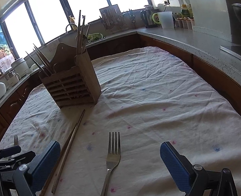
Pixel x=120, y=148 — depth? (Unit: inches)
Answer:
Approx. 7.6 in.
Which is further into the scene, pixel x=199, y=81 or the grey counter located at x=195, y=37?
Answer:
The grey counter located at x=195, y=37.
Where along the depth axis is pixel x=131, y=86, counting from the camera? (Unit: inches)
Answer:
Approx. 13.5 in.
What's farther from the viewpoint: the slatted wooden utensil holder located at x=73, y=88 or pixel x=199, y=67?
Answer:
Pixel x=199, y=67.
Please report the distance between the lens and pixel x=119, y=102. (Unit: inches)
Answer:
Approx. 11.9 in.
how far away is pixel x=199, y=81 from the grey counter located at x=195, y=37
(Unit: inches)
Answer:
Approx. 16.1 in.
